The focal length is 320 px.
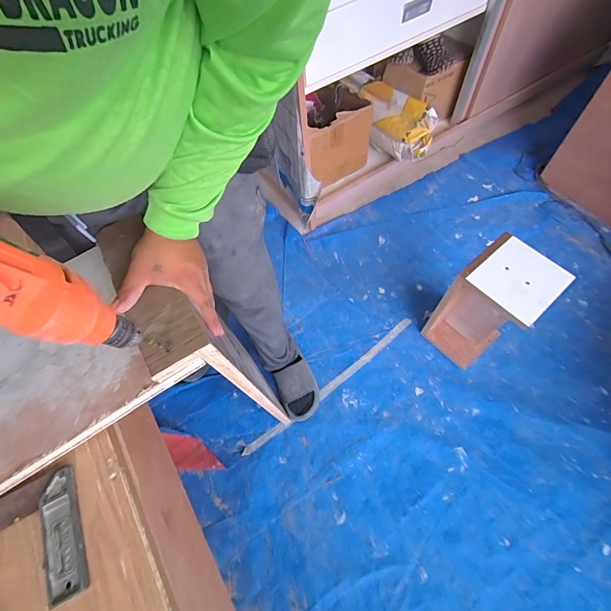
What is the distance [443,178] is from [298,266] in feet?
2.565

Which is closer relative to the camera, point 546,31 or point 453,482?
point 453,482

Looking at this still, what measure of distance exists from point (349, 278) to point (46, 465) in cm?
99.1

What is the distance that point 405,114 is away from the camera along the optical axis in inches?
48.75

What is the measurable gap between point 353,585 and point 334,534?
11.0cm

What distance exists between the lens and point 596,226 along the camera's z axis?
1202 mm

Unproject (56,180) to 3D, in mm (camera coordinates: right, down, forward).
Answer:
(-198, -100, 258)

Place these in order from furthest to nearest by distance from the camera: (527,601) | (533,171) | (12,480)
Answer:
(533,171) → (527,601) → (12,480)

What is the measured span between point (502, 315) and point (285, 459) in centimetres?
71.2

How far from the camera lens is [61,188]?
27.1cm

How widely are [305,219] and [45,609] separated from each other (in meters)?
1.113

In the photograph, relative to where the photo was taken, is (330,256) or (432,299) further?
(330,256)

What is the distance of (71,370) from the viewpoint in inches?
15.75

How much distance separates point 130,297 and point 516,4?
1.578 metres

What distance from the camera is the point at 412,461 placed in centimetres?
91.2

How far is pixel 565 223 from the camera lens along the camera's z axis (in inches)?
48.43

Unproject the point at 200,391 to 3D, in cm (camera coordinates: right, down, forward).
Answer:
(-34.1, 27.8, 105.0)

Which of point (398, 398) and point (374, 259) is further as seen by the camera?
point (374, 259)

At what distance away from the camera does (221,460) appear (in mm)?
947

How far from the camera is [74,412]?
14.87 inches

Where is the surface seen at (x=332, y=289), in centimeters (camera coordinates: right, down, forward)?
(10.0, -5.8, 118.6)

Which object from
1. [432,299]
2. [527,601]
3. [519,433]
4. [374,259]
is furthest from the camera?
[374,259]

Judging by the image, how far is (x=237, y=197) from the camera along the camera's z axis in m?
0.470
